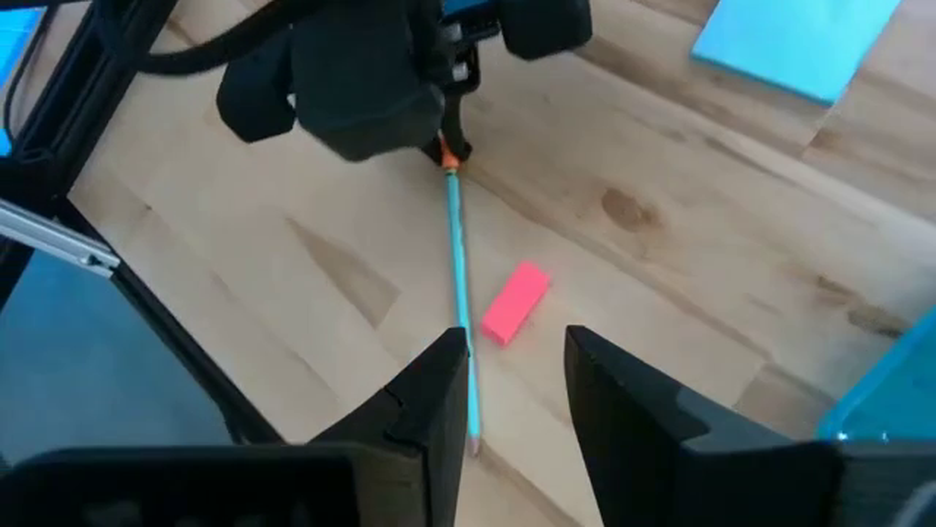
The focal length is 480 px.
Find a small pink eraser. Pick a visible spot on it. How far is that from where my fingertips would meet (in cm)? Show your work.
Where the fingertips would meet: pixel (523, 347), depth ~ 10.9 cm
Small pink eraser: pixel (512, 302), depth ~ 27.6 cm
Ahead = object depth - fingertip depth = 27.6 - 10.9 = 16.7 cm
Right of the fingertips ~ 1.0 cm
Down from the fingertips ~ 0.2 cm
Distance = sqrt(ahead**2 + right**2 + down**2) = sqrt(16.7**2 + 1.0**2 + 0.2**2) = 16.7 cm
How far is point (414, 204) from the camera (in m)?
0.31
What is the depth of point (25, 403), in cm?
42.6
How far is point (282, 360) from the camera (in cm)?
33.4
